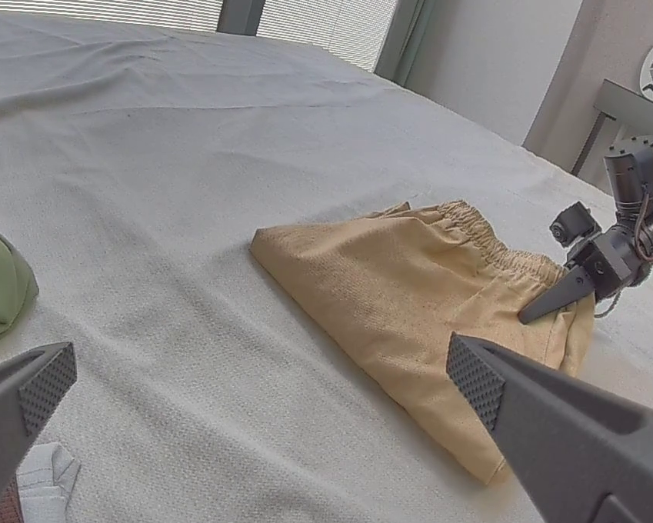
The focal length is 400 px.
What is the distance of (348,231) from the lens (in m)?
0.351

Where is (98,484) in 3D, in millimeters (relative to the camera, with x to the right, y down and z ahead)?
(-103, 116, 170)

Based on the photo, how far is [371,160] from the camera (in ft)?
2.028

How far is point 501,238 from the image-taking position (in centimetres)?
53.8

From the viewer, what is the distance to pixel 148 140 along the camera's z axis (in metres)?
0.421

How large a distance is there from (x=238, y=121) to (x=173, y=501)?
50.5 cm

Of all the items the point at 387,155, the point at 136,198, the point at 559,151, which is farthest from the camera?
the point at 559,151

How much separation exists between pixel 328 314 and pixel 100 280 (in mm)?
164

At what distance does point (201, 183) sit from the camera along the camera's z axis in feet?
1.296

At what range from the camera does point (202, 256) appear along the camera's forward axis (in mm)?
317

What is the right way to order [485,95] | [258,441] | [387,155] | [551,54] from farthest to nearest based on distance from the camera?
[485,95], [551,54], [387,155], [258,441]

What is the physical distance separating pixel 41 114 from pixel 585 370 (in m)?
0.646

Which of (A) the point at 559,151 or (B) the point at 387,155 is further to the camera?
(A) the point at 559,151

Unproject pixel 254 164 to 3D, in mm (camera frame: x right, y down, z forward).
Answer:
(-86, -115, 469)

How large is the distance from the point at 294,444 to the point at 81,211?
9.48 inches

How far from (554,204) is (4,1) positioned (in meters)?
1.436

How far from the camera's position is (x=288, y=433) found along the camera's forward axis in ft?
0.778

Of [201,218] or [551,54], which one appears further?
[551,54]

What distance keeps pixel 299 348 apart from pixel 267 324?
0.094 ft

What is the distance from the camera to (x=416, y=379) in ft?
0.852

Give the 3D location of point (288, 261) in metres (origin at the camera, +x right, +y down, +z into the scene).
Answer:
(-0.029, 0.001, 0.316)

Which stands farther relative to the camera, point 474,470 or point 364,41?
point 364,41

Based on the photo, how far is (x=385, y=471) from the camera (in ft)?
0.788
